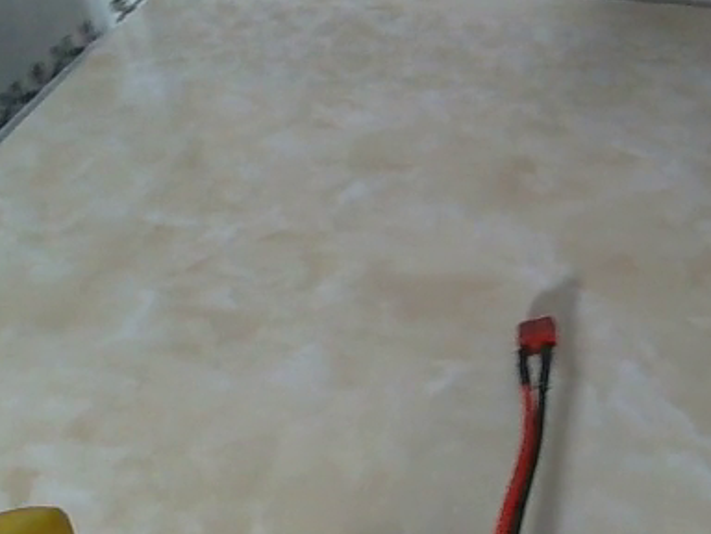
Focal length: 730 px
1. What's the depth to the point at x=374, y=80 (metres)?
Roughly 0.387 metres.
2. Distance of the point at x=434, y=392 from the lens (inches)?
Roughly 9.6 inches.
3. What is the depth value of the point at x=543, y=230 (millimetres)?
Roughly 297 millimetres.
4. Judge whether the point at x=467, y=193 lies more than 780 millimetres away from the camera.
No.
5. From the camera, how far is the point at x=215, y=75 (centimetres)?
Roughly 39.8 centimetres.
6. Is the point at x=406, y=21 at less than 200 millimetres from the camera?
No.
